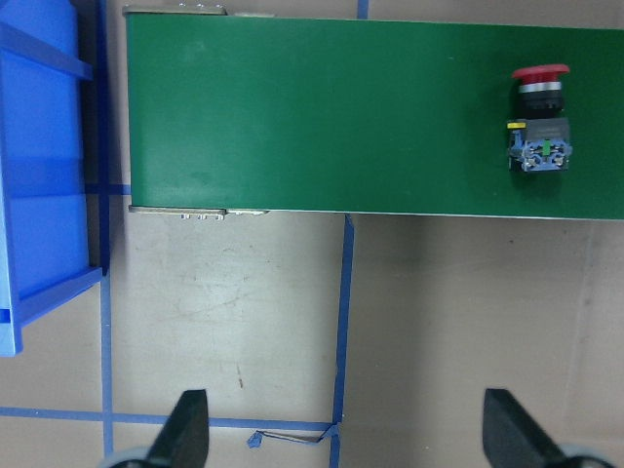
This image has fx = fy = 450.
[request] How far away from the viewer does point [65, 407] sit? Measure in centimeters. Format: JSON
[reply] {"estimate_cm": 47.1}
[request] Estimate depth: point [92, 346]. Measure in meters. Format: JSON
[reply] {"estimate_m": 0.461}
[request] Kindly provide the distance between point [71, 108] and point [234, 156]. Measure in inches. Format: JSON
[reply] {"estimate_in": 6.4}
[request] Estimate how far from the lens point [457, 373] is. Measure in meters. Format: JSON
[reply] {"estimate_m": 0.468}
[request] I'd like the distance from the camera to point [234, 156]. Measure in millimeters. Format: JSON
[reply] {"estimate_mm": 366}
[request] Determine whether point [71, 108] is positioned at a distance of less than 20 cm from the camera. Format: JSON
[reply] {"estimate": false}
